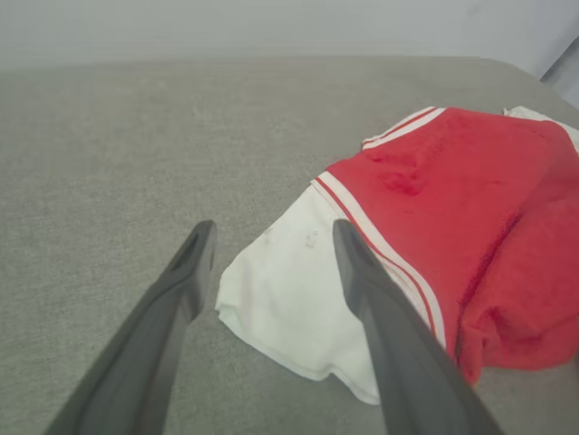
[INFO] camera range gap point (184, 124) over point (33, 351): 11 centimetres.
[INFO] point (517, 325) z distance from camera: 17 centimetres.
[INFO] lens-to-point (9, 420) distance: 13 centimetres.
